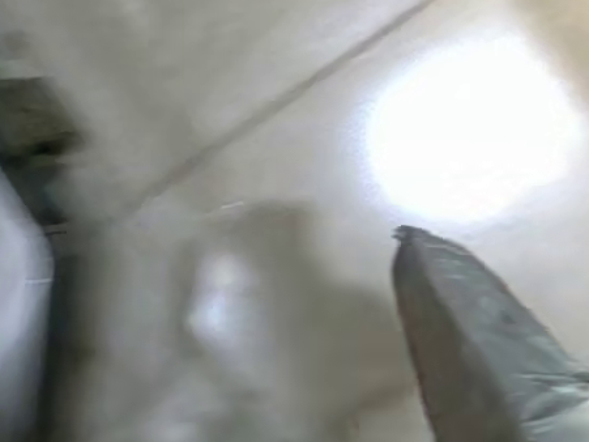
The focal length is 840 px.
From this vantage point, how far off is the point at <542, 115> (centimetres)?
67.8
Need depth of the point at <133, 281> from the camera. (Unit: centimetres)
70.4
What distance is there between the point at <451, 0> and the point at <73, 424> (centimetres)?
45.6
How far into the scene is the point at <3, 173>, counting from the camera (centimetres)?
47.5
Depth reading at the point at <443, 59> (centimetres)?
68.3
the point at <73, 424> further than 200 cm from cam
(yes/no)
no
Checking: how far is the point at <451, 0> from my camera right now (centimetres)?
68.3
